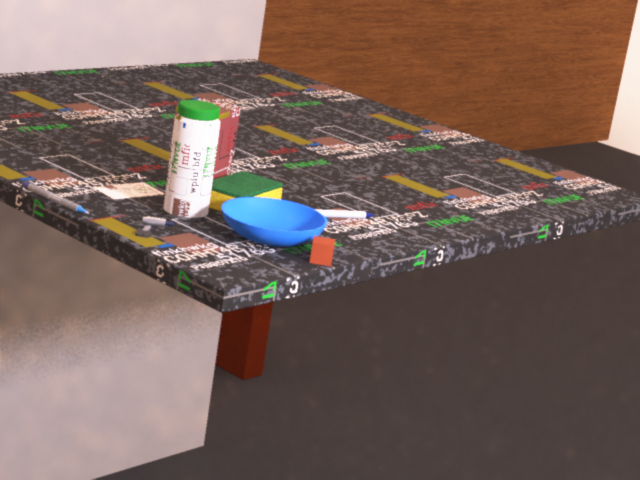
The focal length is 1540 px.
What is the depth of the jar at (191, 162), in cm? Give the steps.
Physical size ~ 15.9 cm
Edges: (185, 219), (199, 100)
Size in the image = sqrt((199 - 185)**2 + (219 - 100)**2) = 120 px
Distance from the camera = focal length * physical size / size in the image = 1540 * 15.9 / 120 = 204.1 cm
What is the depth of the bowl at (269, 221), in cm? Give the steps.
Physical size ~ 13.1 cm
Edges: (224, 216), (324, 228)
Size in the image = sqrt((324 - 224)**2 + (228 - 216)**2) = 101 px
Distance from the camera = focal length * physical size / size in the image = 1540 * 13.1 / 101 = 199.7 cm
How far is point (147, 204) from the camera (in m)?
2.11
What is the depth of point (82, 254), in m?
2.97
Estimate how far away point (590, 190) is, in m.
2.54
